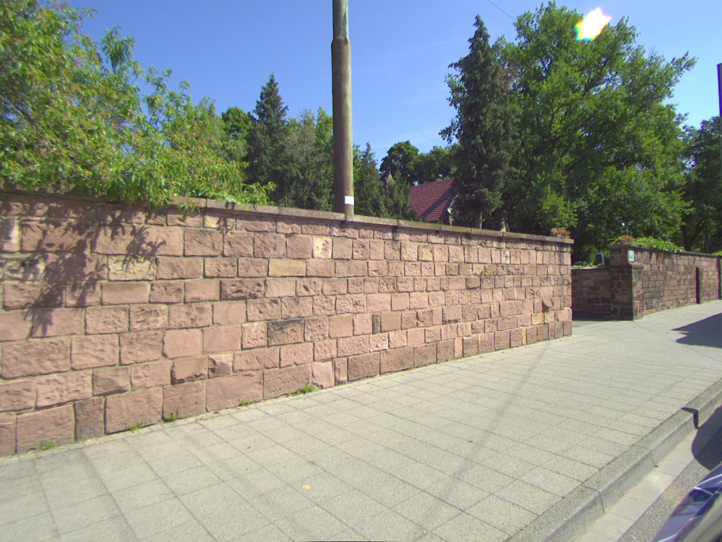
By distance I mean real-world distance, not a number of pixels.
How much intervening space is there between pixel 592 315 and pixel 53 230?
13789mm

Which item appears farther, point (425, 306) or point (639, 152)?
point (639, 152)

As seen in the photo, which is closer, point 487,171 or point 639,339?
point 639,339

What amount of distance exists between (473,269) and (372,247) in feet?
7.12

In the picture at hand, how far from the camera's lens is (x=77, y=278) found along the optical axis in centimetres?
345

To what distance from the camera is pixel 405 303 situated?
602cm

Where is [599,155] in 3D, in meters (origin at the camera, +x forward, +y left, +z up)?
(34.05, -17.83, 8.35)

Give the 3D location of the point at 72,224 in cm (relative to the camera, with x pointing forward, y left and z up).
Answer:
(346, 227, 35)

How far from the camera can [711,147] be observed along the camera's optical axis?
102 feet

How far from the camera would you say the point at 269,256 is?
4654 mm

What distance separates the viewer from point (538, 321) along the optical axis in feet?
27.9

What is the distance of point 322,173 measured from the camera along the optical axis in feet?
82.2

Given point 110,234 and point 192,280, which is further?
point 192,280

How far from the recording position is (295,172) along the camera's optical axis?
24360mm

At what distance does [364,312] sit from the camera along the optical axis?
217 inches

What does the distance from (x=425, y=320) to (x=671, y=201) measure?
92.3 feet

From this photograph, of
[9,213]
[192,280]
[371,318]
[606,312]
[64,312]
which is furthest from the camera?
[606,312]

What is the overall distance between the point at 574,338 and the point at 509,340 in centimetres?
213

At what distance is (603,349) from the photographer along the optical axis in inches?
301

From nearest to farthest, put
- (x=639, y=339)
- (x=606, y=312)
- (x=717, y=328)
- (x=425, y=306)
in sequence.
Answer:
(x=425, y=306)
(x=639, y=339)
(x=717, y=328)
(x=606, y=312)

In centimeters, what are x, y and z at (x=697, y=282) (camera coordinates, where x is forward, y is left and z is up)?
(1768, -1296, -41)

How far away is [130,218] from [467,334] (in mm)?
5030

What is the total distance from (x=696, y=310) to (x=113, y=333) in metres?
16.3
